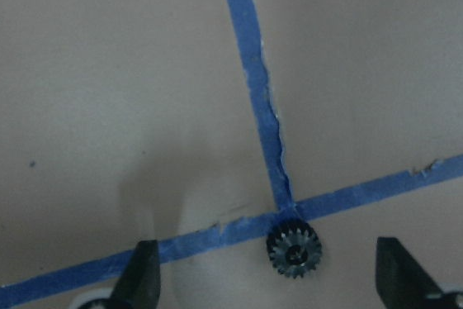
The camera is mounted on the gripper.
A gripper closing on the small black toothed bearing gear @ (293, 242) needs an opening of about 2.2 centimetres.
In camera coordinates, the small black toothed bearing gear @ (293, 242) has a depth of 15.9 centimetres.
